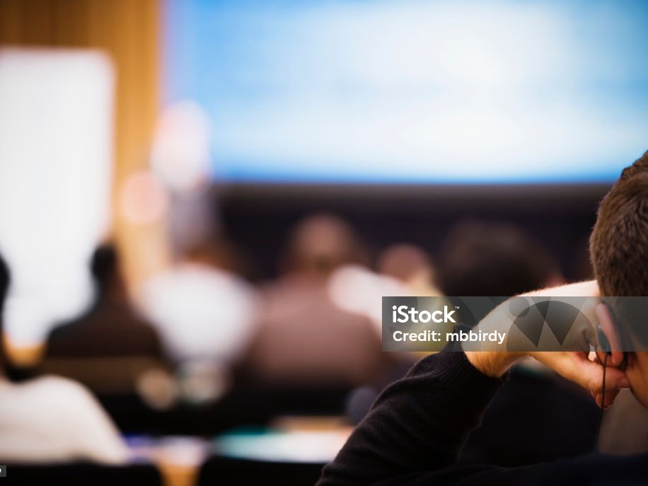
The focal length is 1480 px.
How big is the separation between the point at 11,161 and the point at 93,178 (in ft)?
2.10

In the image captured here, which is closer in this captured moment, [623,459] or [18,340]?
[623,459]

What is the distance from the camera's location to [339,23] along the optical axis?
10.6 meters

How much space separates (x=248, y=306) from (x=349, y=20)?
9.27 feet

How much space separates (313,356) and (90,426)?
294 centimetres

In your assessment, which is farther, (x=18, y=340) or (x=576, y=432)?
(x=18, y=340)

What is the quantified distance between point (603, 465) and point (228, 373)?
565 centimetres

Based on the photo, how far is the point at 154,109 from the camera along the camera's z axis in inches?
451

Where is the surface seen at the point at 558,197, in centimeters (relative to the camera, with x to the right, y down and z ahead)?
(172, -33, 1085)

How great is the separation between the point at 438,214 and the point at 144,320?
18.1ft

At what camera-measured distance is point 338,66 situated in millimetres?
10704

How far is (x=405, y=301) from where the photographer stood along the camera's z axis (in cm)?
227

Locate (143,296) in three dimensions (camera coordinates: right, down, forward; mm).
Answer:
(-1325, 391, 10887)

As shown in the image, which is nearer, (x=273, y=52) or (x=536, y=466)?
(x=536, y=466)

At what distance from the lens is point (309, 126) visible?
10906mm

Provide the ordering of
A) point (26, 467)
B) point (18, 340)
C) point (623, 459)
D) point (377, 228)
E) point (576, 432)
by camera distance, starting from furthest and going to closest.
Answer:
point (377, 228) > point (18, 340) > point (576, 432) > point (26, 467) > point (623, 459)

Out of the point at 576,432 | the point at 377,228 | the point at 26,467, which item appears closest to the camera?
the point at 26,467

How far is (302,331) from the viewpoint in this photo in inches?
245

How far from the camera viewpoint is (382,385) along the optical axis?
4084 millimetres

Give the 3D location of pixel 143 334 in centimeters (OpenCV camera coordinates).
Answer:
(-77, 39, 629)

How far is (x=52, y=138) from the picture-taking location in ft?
37.5

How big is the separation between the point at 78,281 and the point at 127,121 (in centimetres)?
130

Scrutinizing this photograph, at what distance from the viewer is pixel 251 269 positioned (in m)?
11.8
